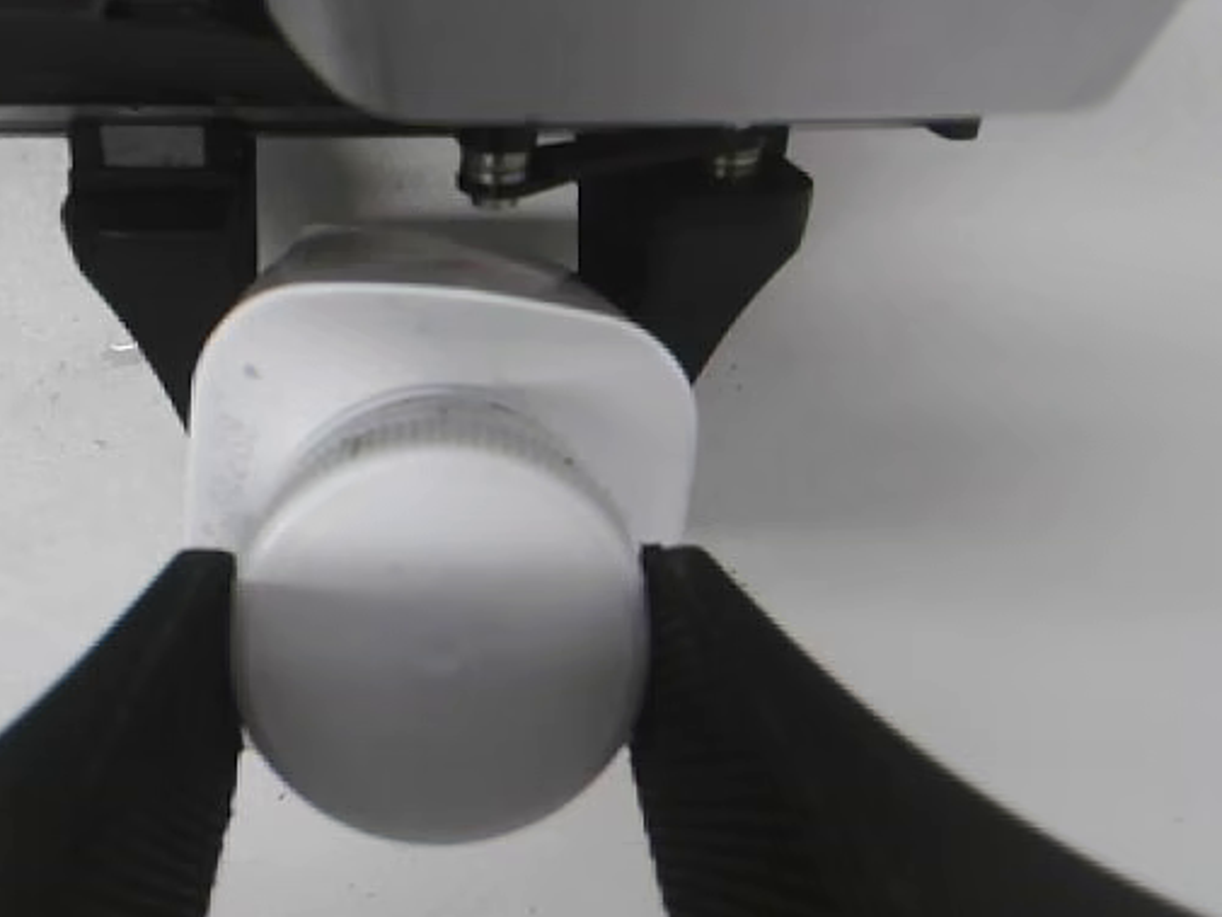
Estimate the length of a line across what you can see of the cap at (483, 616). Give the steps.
Actual size ~ 3.6 cm
Edges: (235, 616), (642, 616)
Size in the image = 642 - 235 = 407 px
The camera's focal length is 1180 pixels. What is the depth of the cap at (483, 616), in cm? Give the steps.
Depth = focal length * actual size / size in the image = 1180 * 3.6 / 407 = 10.4 cm
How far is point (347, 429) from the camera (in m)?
0.12
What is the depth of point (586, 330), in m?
0.13
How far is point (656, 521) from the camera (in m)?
0.13
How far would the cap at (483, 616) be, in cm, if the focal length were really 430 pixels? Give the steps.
Depth = focal length * actual size / size in the image = 430 * 3.6 / 407 = 3.8 cm
